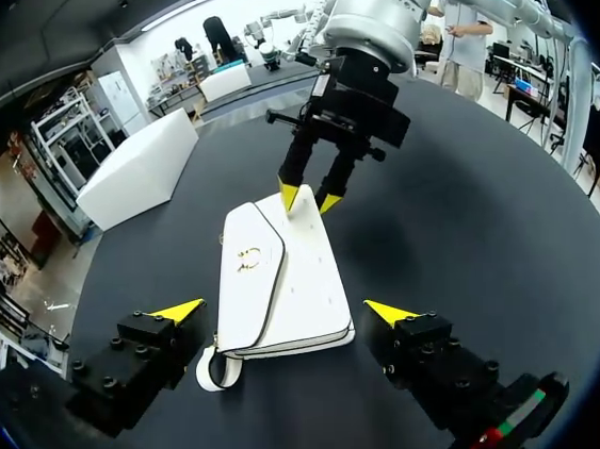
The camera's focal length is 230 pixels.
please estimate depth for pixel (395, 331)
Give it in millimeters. around 77 millimeters
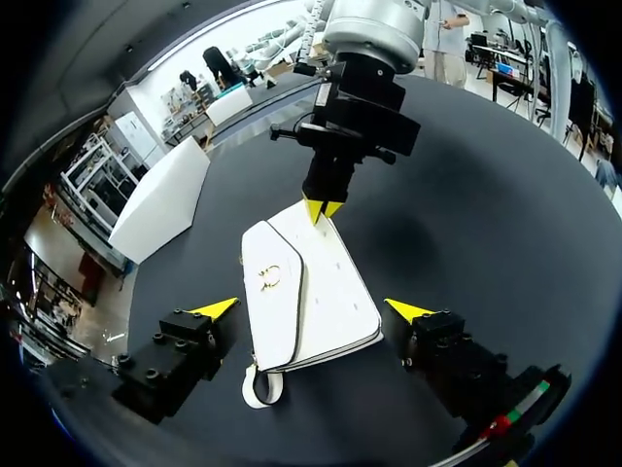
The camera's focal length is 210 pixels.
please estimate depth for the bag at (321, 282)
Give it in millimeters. around 208 millimeters
